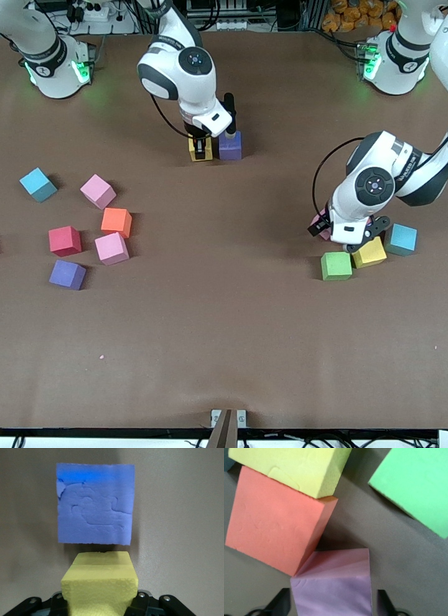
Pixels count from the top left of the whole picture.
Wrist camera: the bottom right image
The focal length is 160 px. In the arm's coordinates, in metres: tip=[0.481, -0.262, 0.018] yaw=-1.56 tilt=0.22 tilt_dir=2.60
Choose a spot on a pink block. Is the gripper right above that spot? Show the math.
Pink block: at (276, 520)
Going straight down, the gripper lands at: (333, 598)
Gap right in the picture: about -0.031 m
Gap up in the picture: about 0.087 m
Picture right, in the arm's axes = (cos(yaw), sin(yaw)) = (cos(-1.56), sin(-1.56)) = (0.011, -1.000)
Picture up, in the arm's axes = (-sin(yaw), cos(yaw)) = (1.000, 0.011)
Move = gap right * picture right + gap up * picture up = -0.031 * (0.011, -1.000) + 0.087 * (1.000, 0.011) = (0.087, 0.032) m
Goal = tip + move = (0.481, -0.262) + (0.087, 0.032) = (0.568, -0.230) m
Length of the move = sqrt(0.087^2 + 0.032^2) = 0.093 m
Lined up (within 0.02 m)? 0.093 >= 0.02, so no
